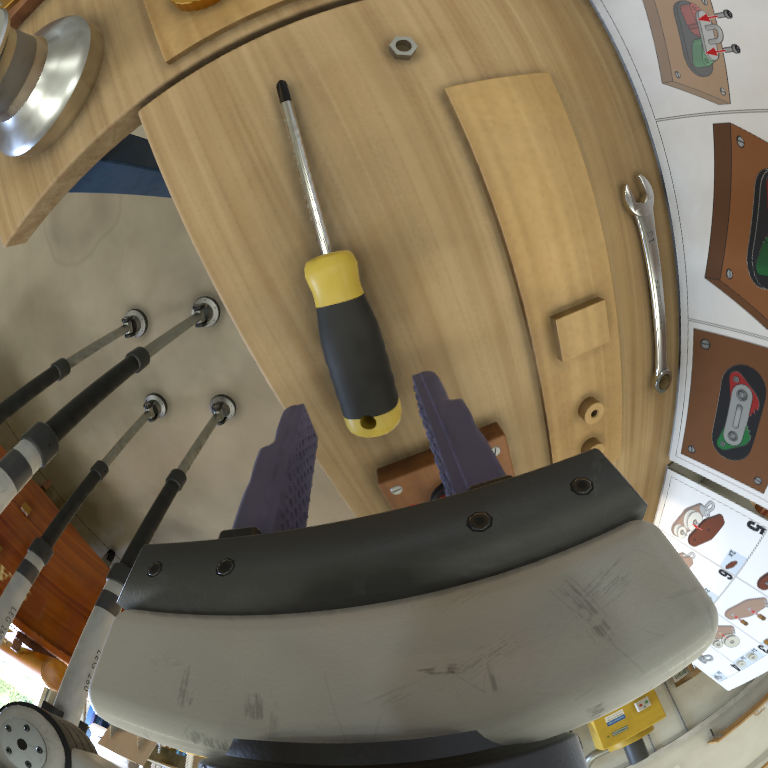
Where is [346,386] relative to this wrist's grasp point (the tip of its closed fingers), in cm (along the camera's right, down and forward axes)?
(-1.0, -0.9, 2.4)

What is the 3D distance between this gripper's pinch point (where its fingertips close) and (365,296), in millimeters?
60

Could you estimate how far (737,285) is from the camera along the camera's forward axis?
0.14 metres

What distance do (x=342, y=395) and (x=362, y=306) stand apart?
47mm

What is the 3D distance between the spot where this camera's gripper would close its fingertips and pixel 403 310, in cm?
6.7

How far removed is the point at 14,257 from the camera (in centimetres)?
74.4

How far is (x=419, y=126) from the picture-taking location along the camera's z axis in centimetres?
14.6

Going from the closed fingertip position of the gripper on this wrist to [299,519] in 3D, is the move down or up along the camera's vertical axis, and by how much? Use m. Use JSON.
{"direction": "down", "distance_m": 0.033}

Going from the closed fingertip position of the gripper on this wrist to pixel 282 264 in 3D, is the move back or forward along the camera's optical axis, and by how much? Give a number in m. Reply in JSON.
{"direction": "forward", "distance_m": 0.021}

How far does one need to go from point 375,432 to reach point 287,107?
7.03 inches

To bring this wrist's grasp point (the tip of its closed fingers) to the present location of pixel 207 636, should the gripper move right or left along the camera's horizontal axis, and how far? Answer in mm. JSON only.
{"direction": "left", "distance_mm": 21}

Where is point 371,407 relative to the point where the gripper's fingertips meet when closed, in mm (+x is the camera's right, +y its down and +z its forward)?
(3, 2, 27)

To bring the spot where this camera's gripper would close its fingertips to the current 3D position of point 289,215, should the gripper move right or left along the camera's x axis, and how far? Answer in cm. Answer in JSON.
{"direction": "left", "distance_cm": 4.0}

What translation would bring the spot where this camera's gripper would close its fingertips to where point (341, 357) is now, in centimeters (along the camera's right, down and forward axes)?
(-1.2, -2.4, 1.7)

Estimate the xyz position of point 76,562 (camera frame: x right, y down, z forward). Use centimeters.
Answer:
(-116.0, 67.3, 80.7)

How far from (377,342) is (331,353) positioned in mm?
24

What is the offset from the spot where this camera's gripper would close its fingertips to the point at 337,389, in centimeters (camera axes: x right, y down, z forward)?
(-1.5, -0.8, 2.8)

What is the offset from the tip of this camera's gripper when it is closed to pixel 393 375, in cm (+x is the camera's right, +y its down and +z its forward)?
(1.5, -1.6, 5.5)

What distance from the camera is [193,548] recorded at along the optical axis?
0.06m

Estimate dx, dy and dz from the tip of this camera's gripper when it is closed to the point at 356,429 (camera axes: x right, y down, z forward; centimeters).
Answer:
(-0.6, 1.4, 3.4)
